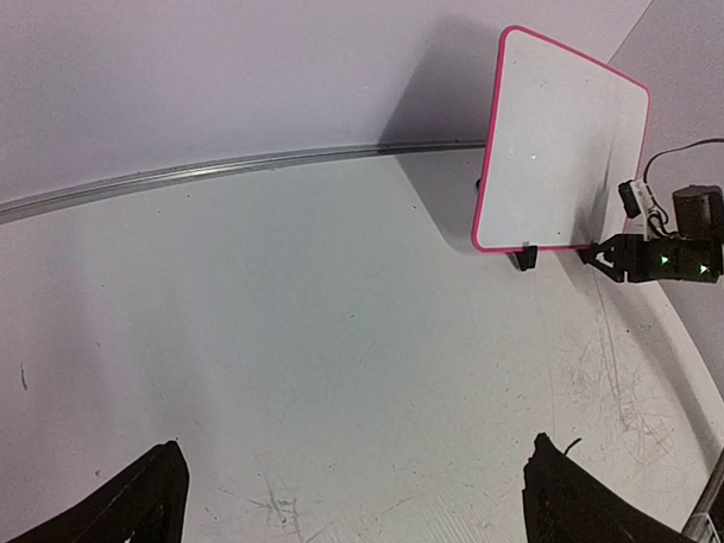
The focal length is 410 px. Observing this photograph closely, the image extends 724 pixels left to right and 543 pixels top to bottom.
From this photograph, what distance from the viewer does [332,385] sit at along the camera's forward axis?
363 millimetres

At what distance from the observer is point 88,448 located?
0.262 m

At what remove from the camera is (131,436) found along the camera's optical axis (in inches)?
11.06

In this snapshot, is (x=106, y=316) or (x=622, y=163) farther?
(x=622, y=163)

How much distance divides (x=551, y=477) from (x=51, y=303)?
415 mm

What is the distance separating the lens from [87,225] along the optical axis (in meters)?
0.367

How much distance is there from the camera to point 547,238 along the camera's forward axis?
1.719 ft

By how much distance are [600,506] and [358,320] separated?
35.1cm

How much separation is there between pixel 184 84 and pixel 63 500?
0.422 m

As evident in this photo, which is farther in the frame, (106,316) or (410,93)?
(410,93)

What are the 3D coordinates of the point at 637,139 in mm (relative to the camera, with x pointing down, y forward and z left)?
(-212, 529, -449)

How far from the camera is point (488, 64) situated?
0.547m

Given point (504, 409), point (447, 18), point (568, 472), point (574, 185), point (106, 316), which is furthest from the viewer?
point (574, 185)

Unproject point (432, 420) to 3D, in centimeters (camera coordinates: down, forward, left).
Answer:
(14.5, 37.4, -6.9)

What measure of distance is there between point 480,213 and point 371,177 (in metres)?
0.158

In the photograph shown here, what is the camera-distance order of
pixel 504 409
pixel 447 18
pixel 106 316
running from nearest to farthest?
pixel 106 316 → pixel 504 409 → pixel 447 18

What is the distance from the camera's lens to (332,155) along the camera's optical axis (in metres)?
0.549

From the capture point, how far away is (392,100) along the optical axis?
539 millimetres

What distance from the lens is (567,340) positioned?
0.487 metres

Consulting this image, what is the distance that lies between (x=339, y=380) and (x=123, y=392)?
19.8 centimetres

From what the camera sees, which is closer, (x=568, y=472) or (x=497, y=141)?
(x=568, y=472)

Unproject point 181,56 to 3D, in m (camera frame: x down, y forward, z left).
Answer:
(-0.222, 0.349, 0.186)

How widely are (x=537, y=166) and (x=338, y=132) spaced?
277 mm
